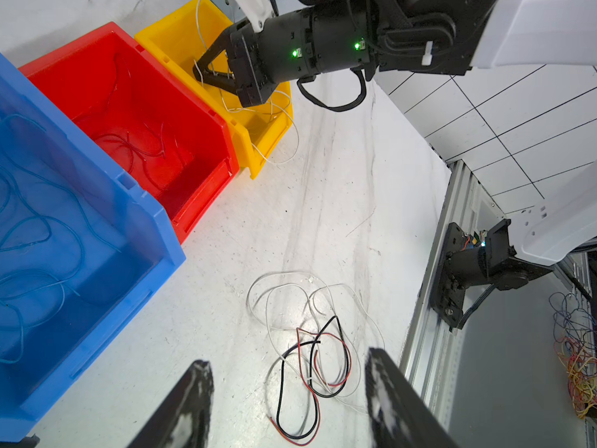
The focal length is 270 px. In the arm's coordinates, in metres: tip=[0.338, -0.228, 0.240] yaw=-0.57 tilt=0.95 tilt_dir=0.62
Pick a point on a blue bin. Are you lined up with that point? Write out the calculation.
Blue bin: pixel (26, 247)
Going straight down, the gripper lands at: (174, 344)
Gap right in the image ~ -0.137 m
Gap up in the image ~ 0.076 m
Image right, in the arm's axes = (cos(yaw), sin(yaw)) = (cos(-0.57), sin(-0.57)) = (0.842, -0.540)
Image up, in the arm's axes = (-sin(yaw), cos(yaw)) = (0.540, 0.842)
Move = gap right * image right + gap up * image up = -0.137 * (0.842, -0.540) + 0.076 * (0.540, 0.842) = (-0.074, 0.138) m
New position = tip + move = (0.338, -0.228) + (-0.074, 0.138) = (0.264, -0.090) m
Distance to move = sqrt((-0.074)**2 + 0.138**2) = 0.157 m
Lined up (within 0.02 m)? 0.157 >= 0.02, so no
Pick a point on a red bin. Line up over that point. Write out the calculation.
Red bin: pixel (107, 84)
Going straight down, the gripper lands at: (174, 344)
Gap right in the image ~ -0.106 m
Gap up in the image ~ 0.237 m
Image right, in the arm's axes = (cos(yaw), sin(yaw)) = (cos(-0.57), sin(-0.57)) = (0.842, -0.540)
Image up, in the arm's axes = (-sin(yaw), cos(yaw)) = (0.540, 0.842)
Move = gap right * image right + gap up * image up = -0.106 * (0.842, -0.540) + 0.237 * (0.540, 0.842) = (0.039, 0.257) m
New position = tip + move = (0.338, -0.228) + (0.039, 0.257) = (0.377, 0.029) m
Distance to move = sqrt(0.039**2 + 0.257**2) = 0.260 m
Lined up to begin with (within 0.02 m)? 0.260 >= 0.02, so no
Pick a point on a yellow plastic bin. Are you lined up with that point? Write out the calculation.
Yellow plastic bin: pixel (169, 38)
Going straight down, the gripper lands at: (174, 344)
Gap right in the image ~ -0.055 m
Gap up in the image ~ 0.284 m
Image right, in the arm's axes = (cos(yaw), sin(yaw)) = (cos(-0.57), sin(-0.57)) = (0.842, -0.540)
Image up, in the arm's axes = (-sin(yaw), cos(yaw)) = (0.540, 0.842)
Move = gap right * image right + gap up * image up = -0.055 * (0.842, -0.540) + 0.284 * (0.540, 0.842) = (0.107, 0.269) m
New position = tip + move = (0.338, -0.228) + (0.107, 0.269) = (0.445, 0.041) m
Distance to move = sqrt(0.107**2 + 0.269**2) = 0.289 m
Lined up (within 0.02 m)? 0.289 >= 0.02, so no
